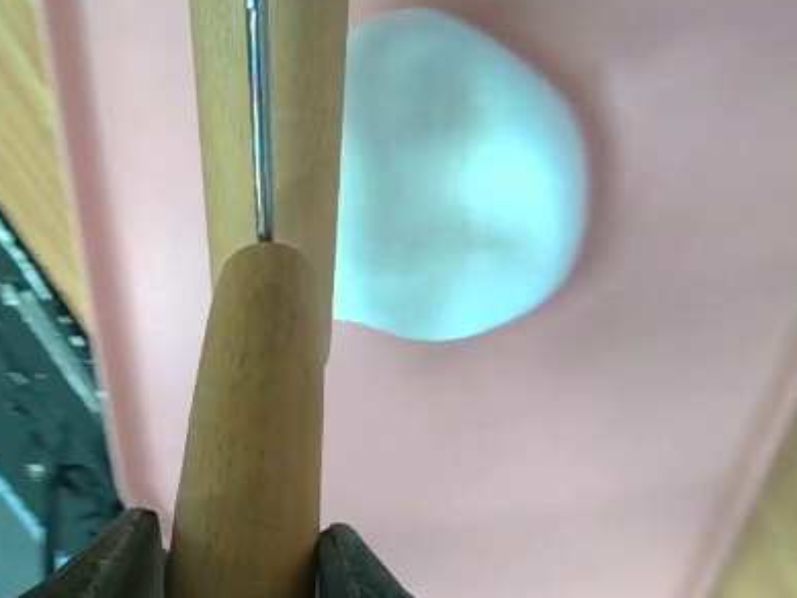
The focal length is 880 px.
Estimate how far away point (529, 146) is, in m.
0.21
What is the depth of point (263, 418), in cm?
14.2
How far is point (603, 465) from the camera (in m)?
0.26
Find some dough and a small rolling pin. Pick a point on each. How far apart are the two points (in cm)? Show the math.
Dough: at (464, 158), depth ~ 21.8 cm
Small rolling pin: at (246, 517), depth ~ 13.2 cm
Difference across the image ~ 9.5 cm
Depth difference = 21.8 - 13.2 = 8.6 cm
Total distance = sqrt(difference across the image**2 + depth difference**2) = sqrt(9.5**2 + 8.6**2) = 12.8 cm
